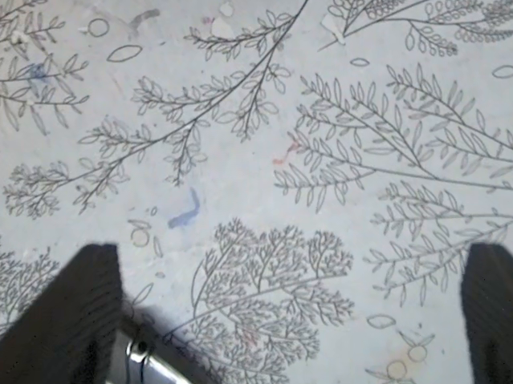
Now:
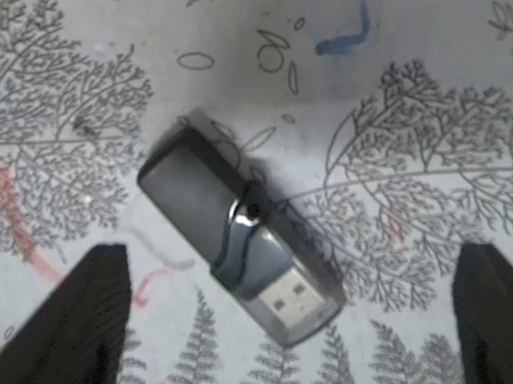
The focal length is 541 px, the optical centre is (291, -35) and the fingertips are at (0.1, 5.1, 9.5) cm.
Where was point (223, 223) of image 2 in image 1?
[124, 360]
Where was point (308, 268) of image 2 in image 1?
[189, 379]
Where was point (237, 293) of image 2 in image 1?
out of view
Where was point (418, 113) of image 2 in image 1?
[245, 253]
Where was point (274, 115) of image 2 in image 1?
[150, 275]
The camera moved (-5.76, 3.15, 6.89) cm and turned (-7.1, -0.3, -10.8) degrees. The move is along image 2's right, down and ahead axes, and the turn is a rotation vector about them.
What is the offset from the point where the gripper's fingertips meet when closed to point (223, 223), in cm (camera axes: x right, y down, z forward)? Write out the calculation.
In image 1: (124, 360)
Lens distortion: small
Corrected for the turn = (124, 360) rotated by (7.1, 0.3, 10.8) degrees = (79, 231)
Shift in x = 79 - 223 = -144 px
Pixels from centre = 79 - 291 = -212 px
Depth = (focal length * move right - pixels from centre * move ahead) / shift = (541 * (-5.76) - (-212) * 6.89) / (-144) = (-3116.16 - (-1460.68)) / (-144) = -1655.48 / (-144) = 11.5 cm
Right of the camera: about -1.5 cm
Down from the camera: about 5.1 cm
From the fingertips = (right, down, depth) - fingertips = (-1.5, 5.1, 11.5) - (0.1, 5.1, 9.5) = (-1.6, 0.0, 2.0) cm
Would the fingertips close on that exact spot? no
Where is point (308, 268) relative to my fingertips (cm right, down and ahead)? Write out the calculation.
In image 1: (189, 379)
Lens distortion: small
Corrected for the turn = (189, 379) rotated by (7.1, 0.3, 10.8) degrees = (136, 258)
Shift in x = 136 - 308 = -172 px
Pixels from centre = 136 - 291 = -155 px
Depth = (focal length * move right - pixels from centre * move ahead) / shift = (541 * (-5.76) - (-155) * 6.89) / (-172) = (-3116.16 - (-1067.95)) / (-172) = -2048.21 / (-172) = 11.9 cm
Right of the camera: about 0.4 cm
Down from the camera: about 6.2 cm
From the fingertips = (right, down, depth) - fingertips = (0.4, 6.2, 11.9) - (0.1, 5.1, 9.5) = (0.3, 1.1, 2.4) cm
Would the fingertips close on that exact spot? no
